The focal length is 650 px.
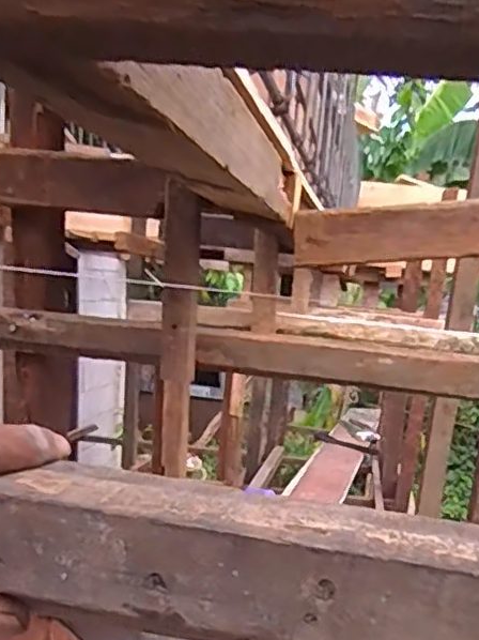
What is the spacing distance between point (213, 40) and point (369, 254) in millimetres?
667

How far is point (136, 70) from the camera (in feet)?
1.074

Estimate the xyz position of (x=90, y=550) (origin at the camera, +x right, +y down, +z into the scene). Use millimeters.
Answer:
(-51, 79, 215)

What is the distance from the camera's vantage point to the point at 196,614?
20.6 centimetres

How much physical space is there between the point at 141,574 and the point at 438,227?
716mm

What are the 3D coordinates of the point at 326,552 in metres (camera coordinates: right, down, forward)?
(0.028, 0.074, 0.195)

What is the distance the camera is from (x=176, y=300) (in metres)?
0.863

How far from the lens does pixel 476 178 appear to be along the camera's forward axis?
1.498 metres

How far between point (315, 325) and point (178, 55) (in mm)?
1316

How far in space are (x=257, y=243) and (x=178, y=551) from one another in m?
1.325

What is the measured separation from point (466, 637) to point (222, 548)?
8.3 cm

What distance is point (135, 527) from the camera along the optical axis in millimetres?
210

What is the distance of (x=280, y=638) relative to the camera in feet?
0.656

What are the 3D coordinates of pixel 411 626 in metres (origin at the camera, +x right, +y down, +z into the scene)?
(0.055, 0.098, 0.190)

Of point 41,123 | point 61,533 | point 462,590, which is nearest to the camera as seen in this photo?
point 462,590

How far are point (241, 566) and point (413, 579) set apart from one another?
0.056 metres

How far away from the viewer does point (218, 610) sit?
205mm

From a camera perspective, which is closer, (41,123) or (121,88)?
(121,88)

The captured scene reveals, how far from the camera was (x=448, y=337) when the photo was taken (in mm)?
1481

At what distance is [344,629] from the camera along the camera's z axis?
195 mm

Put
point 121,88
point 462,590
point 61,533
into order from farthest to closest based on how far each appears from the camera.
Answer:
point 121,88 → point 61,533 → point 462,590

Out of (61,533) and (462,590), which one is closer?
(462,590)

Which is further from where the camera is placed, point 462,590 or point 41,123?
point 41,123
